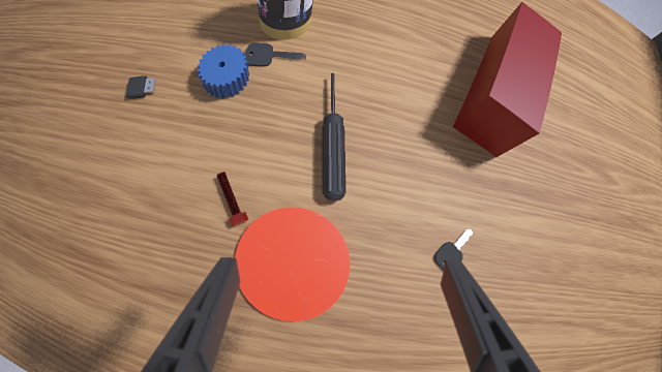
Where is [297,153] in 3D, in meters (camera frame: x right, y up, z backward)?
(-0.028, 0.027, -0.280)

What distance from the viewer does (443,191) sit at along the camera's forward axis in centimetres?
28.8

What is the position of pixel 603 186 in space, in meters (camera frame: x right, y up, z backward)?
(0.322, -0.001, -0.317)

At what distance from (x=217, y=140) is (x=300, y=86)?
0.283ft

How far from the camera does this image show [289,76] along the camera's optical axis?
0.295 metres

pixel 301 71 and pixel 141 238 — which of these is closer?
pixel 141 238

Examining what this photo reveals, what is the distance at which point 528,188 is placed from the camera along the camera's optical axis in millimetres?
301

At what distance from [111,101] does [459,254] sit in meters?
0.345

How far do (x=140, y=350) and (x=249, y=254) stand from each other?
0.419 ft

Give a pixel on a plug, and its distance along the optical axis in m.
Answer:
(140, 87), 0.268 m

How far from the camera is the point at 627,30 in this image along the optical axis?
1.323 feet

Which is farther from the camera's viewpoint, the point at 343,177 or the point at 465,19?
the point at 465,19

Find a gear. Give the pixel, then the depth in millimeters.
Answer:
(223, 71), 264 millimeters

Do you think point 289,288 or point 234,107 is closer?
point 289,288

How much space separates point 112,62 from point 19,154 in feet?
0.454

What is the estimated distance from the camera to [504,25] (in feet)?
0.992

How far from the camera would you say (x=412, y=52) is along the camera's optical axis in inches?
12.49

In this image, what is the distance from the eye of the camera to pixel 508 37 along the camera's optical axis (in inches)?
10.35

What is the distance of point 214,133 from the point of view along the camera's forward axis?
0.904ft

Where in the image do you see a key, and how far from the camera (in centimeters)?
[451,250], 27.5 centimeters

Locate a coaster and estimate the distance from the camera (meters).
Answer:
(293, 264), 0.257 meters

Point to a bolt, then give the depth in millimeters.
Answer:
(232, 202), 256 millimeters

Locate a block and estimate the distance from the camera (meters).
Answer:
(511,84), 0.244 meters
